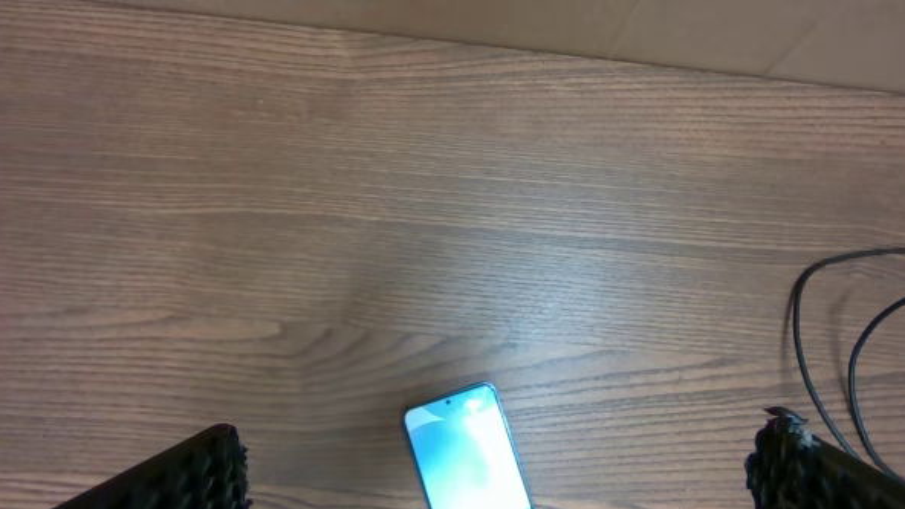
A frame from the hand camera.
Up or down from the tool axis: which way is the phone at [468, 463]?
It's down.
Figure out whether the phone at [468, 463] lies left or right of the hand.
Going by the photo, left.
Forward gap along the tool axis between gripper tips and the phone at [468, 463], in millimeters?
I'd say 209 mm.
